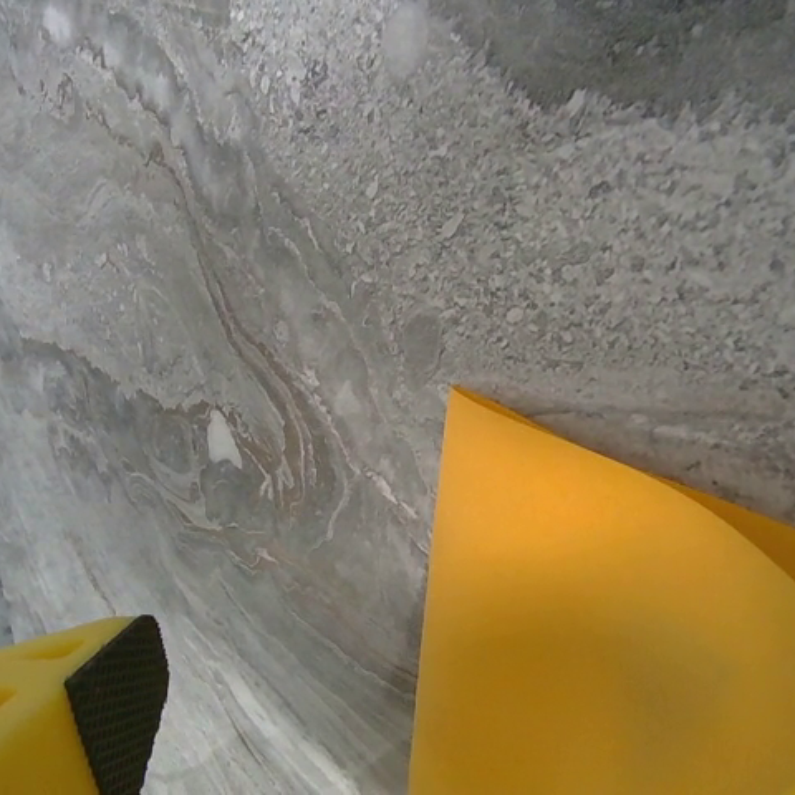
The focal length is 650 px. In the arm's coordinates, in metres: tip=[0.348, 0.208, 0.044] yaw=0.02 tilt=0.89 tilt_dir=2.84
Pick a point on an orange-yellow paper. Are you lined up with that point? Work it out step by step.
Orange-yellow paper: at (620, 645)
Spot straight below the gripper: (533, 578)
Gap right in the image: about 0.017 m
Gap up in the image: about -0.005 m
Image right, in the arm's axes = (cos(yaw), sin(yaw)) = (cos(0.02), sin(0.02)) = (1.000, 0.020)
Image up, in the arm's axes = (-sin(yaw), cos(yaw)) = (-0.020, 1.000)
Move = gap right * image right + gap up * image up = 0.017 * (1.000, 0.020) + (-0.005) * (-0.020, 1.000) = (0.017, -0.005) m
New position = tip + move = (0.348, 0.208) + (0.017, -0.005) = (0.365, 0.203) m
Length of the move = sqrt(0.017^2 + (-0.005)^2) = 0.018 m
Lined up (within 0.02 m)? 0.018 < 0.02, so yes
